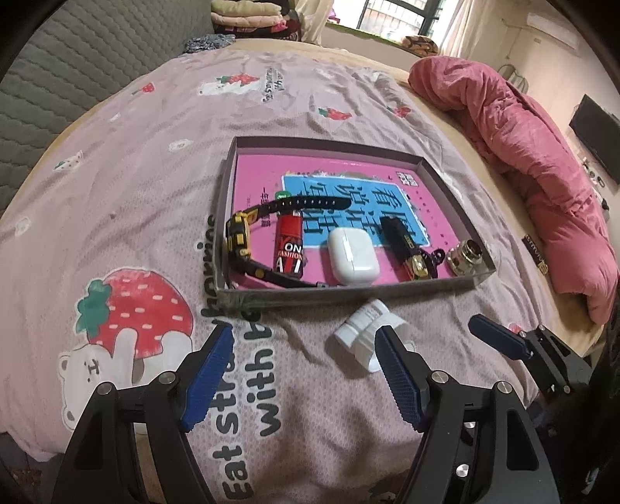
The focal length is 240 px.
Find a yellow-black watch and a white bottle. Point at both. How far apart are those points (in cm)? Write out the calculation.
Yellow-black watch: pixel (242, 232), depth ≈ 17.4 cm
White bottle: pixel (360, 321), depth ≈ 18.8 cm
Offset across the image ≈ 11.5 cm
Depth offset = 18.8 - 17.4 = 1.4 cm
Total distance = sqrt(offset across the image^2 + depth offset^2) = sqrt(11.5^2 + 1.4^2) = 11.6 cm
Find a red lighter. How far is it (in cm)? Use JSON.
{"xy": [288, 248], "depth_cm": 21.3}
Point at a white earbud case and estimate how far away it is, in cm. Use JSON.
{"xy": [352, 254], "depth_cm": 20.7}
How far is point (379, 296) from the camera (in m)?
0.203
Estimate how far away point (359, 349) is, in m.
0.179
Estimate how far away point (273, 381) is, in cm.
16.8
